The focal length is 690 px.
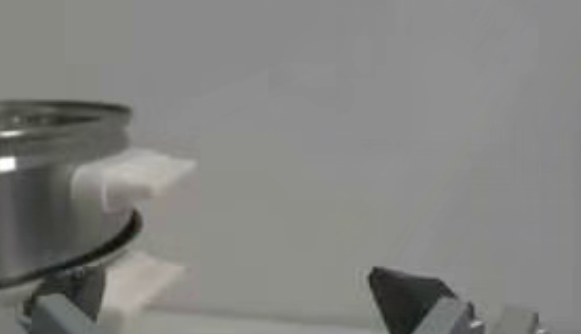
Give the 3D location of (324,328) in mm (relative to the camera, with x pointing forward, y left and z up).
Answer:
(664, -28, -149)

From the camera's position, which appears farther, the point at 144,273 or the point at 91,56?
the point at 91,56

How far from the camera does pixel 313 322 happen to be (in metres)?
0.676

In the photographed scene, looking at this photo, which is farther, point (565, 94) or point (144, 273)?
point (565, 94)

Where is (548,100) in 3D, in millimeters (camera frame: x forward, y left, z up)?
(616, -217, 58)

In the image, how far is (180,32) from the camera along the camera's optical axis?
0.638 m

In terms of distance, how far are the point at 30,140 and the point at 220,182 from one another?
35.8 cm

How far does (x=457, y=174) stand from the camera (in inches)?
25.07

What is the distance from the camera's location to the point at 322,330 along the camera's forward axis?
0.658 metres

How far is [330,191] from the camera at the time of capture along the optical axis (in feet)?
2.144

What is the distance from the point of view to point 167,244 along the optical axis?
2.249 ft

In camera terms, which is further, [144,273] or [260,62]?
[260,62]

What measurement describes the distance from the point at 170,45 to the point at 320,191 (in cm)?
19.6

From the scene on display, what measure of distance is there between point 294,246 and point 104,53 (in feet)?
0.854

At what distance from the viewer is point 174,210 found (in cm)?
67.8

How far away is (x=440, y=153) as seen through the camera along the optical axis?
634mm

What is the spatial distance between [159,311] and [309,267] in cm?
15.7

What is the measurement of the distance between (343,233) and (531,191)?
0.167 m

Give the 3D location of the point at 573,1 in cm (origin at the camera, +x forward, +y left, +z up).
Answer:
(59.8, -23.3, 13.9)

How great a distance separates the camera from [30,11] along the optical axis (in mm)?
657

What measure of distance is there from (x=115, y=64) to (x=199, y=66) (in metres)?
0.086
